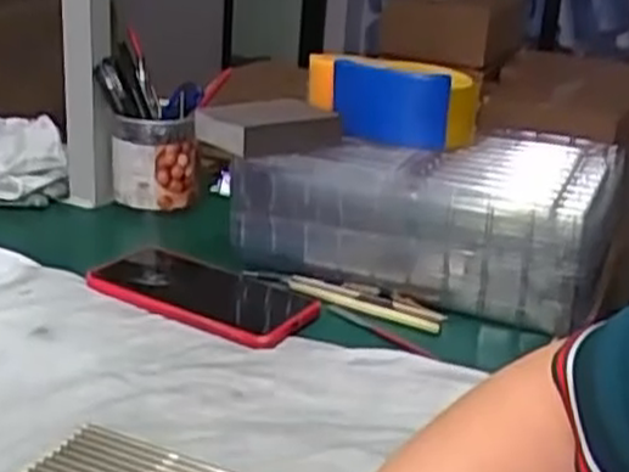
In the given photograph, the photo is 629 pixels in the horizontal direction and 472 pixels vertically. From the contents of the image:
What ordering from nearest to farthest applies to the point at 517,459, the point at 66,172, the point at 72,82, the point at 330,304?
the point at 517,459 → the point at 330,304 → the point at 72,82 → the point at 66,172

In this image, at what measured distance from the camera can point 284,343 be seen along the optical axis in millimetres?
589

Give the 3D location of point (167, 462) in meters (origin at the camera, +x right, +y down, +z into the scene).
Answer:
(-0.077, 0.119, 0.472)

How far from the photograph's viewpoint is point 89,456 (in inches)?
18.42

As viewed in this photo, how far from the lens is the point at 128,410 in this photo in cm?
51.4

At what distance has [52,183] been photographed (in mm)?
818

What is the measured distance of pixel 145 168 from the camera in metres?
0.779

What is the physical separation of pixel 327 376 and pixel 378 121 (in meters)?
0.244

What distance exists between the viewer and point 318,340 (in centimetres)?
59.5

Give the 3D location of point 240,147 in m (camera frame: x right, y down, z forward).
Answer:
(-0.055, -0.065, 0.665)

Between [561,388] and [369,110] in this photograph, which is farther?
[369,110]

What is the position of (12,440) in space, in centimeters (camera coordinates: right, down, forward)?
(-16.2, 11.0, 48.2)

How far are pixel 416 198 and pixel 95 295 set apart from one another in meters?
0.240

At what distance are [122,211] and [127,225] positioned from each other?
1.4 cm

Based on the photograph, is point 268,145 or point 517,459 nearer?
point 517,459

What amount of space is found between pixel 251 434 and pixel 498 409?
0.564 feet

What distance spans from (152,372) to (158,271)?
0.266m

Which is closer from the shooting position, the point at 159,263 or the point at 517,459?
the point at 517,459

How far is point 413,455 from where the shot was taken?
0.368m

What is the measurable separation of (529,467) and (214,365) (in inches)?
9.88

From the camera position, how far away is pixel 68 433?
1.606ft

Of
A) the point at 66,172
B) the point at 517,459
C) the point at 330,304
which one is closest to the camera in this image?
the point at 517,459

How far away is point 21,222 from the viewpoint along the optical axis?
79.8cm
